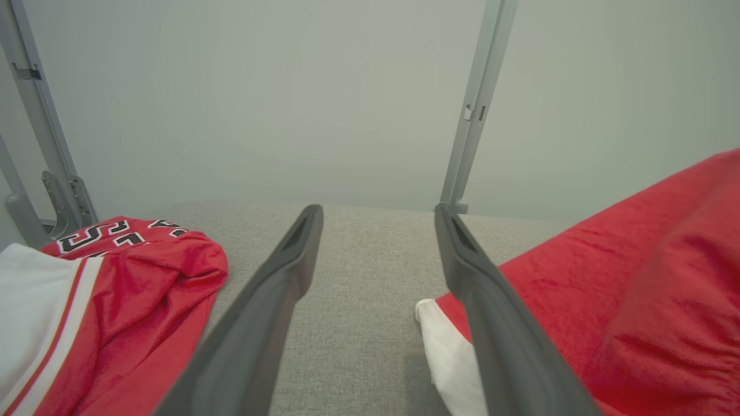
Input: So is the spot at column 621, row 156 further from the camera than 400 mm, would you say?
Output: yep
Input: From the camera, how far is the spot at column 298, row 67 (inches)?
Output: 24 in
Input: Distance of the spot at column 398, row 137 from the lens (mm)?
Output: 695 mm
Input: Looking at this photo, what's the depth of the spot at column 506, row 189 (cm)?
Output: 78 cm
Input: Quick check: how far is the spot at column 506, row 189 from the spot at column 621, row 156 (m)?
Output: 0.31 m
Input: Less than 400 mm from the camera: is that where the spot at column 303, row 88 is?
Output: nope
